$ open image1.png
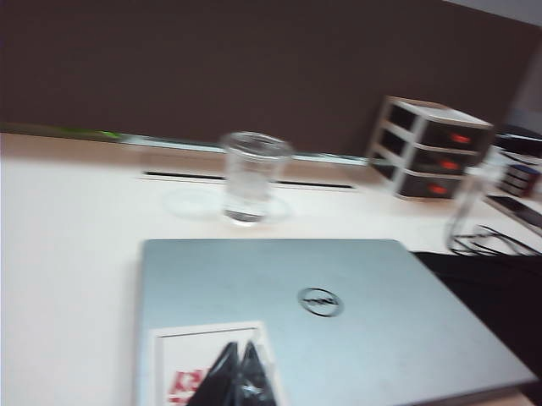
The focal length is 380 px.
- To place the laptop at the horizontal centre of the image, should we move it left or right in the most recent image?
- left
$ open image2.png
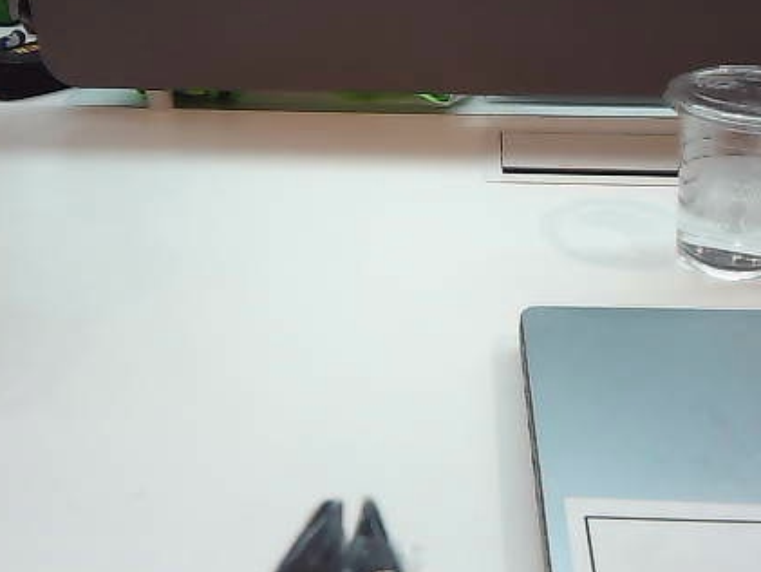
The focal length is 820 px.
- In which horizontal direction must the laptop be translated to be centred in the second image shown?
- left
